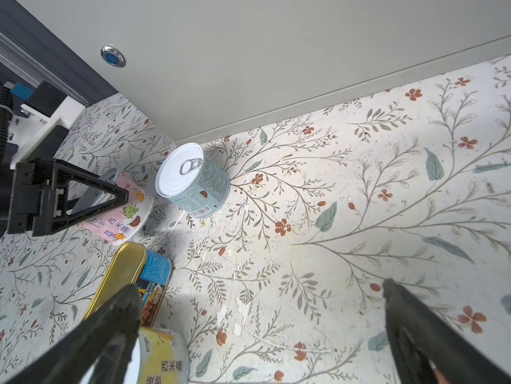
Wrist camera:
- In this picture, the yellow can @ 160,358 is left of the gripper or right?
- Left.
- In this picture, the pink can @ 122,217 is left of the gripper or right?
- Left.
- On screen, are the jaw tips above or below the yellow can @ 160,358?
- Above.
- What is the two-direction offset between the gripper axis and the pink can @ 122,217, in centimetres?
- Left 17.0 cm, down 11.3 cm.
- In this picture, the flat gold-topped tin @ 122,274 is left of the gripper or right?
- Left.
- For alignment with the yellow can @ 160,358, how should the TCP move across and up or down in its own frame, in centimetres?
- Left 9.0 cm, down 16.1 cm.
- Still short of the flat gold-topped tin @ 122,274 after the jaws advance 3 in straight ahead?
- Yes.
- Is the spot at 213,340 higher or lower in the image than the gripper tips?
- Lower.
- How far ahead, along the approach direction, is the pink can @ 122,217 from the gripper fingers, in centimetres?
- 18.2 cm.
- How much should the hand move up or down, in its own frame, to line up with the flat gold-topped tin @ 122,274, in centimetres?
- Down 15.1 cm.
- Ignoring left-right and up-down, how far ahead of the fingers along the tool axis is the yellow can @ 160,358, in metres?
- 0.061 m.
